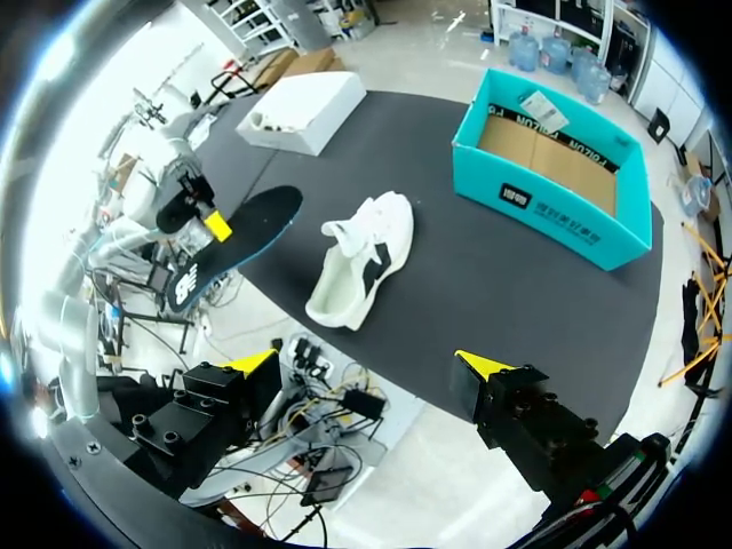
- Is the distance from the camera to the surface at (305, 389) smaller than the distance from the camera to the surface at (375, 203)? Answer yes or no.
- no
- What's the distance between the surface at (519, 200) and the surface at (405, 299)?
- around 0.29 meters
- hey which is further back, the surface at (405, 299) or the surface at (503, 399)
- the surface at (405, 299)
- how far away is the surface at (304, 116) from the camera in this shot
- around 0.58 meters
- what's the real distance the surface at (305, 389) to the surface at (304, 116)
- around 1.20 meters
